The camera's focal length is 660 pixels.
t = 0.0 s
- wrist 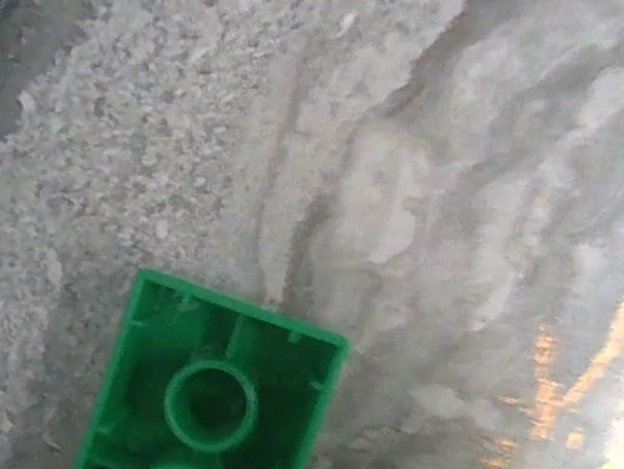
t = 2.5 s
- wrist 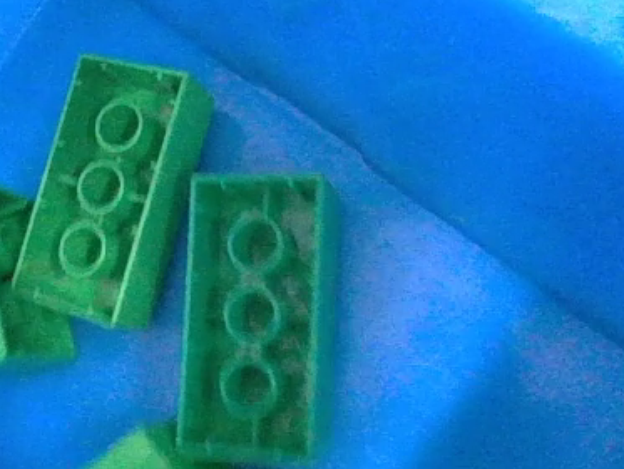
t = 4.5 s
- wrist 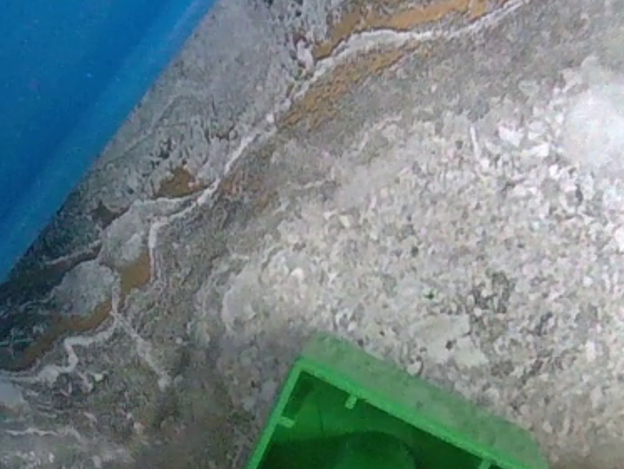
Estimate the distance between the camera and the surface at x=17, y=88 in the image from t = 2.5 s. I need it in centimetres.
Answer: 19 cm
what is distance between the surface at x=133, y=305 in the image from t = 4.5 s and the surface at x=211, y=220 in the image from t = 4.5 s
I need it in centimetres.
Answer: 2 cm
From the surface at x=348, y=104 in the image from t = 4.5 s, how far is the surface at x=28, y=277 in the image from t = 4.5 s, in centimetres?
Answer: 6 cm
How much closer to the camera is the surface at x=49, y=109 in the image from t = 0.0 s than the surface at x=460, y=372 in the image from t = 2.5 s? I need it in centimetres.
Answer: 4 cm
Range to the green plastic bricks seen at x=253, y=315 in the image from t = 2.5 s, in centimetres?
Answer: 15 cm
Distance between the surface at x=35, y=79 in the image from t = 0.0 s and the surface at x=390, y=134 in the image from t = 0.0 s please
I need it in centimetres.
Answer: 6 cm
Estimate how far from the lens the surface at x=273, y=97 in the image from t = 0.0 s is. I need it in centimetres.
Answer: 12 cm
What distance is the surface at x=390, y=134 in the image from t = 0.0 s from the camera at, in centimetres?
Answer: 12 cm
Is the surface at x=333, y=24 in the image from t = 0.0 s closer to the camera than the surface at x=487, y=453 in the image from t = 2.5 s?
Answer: yes
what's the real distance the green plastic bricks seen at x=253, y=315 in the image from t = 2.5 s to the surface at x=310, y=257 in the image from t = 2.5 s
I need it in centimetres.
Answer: 2 cm
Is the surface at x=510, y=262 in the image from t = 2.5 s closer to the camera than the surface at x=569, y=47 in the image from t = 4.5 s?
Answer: no
